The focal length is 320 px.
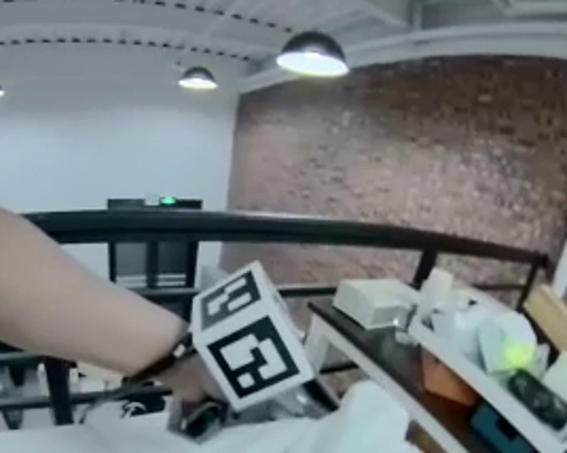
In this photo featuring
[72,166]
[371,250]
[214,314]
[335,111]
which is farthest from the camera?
[72,166]

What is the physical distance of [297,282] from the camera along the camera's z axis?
463.5 centimetres

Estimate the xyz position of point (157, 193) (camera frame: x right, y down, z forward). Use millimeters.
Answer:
(-2296, -702, 5854)

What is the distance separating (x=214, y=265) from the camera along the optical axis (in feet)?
22.798

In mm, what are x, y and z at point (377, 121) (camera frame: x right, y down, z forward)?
(1023, -1117, 3694)

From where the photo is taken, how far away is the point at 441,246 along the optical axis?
54.05 inches

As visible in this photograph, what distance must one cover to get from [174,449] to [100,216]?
541 mm

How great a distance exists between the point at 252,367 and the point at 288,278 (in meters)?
4.640

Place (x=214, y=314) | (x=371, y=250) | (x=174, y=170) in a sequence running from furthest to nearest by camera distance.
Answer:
1. (x=174, y=170)
2. (x=371, y=250)
3. (x=214, y=314)

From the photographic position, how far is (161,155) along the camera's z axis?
18.865 ft

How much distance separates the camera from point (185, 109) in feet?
19.067

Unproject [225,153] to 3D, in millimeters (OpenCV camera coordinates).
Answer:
(-1082, -1456, 6483)

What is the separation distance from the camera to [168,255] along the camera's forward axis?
638.8 centimetres

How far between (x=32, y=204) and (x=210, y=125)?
359.6 centimetres

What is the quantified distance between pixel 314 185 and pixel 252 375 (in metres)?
4.390

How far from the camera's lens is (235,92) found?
20.640 ft

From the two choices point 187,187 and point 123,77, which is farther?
point 187,187

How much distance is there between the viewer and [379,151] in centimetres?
366.3

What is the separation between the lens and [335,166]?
13.842 feet

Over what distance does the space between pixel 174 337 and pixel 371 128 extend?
383.9 cm

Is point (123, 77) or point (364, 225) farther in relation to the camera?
point (123, 77)

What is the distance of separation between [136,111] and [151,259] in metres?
2.863

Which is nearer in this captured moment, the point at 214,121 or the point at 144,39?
the point at 144,39
